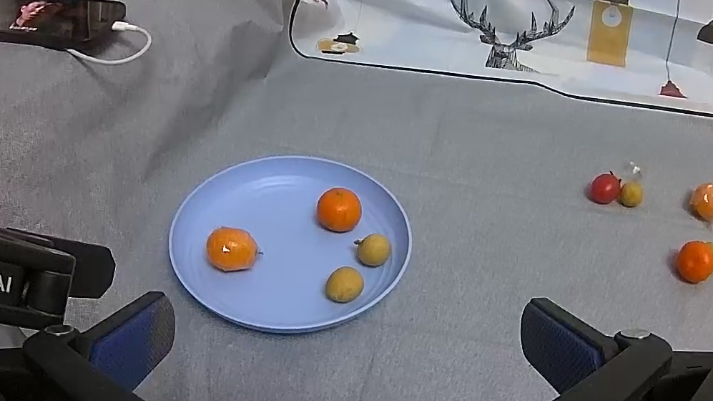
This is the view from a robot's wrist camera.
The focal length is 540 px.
For the sentence 'the blue plate at (267,198) is ___ than the orange fruit at (339,208)', which word would give a correct statement, smaller or bigger? Answer: Bigger
Held up at the same distance, which would hide a larger area of the wall behind it, the orange fruit at (339,208) or the blue plate at (267,198)? Answer: The blue plate
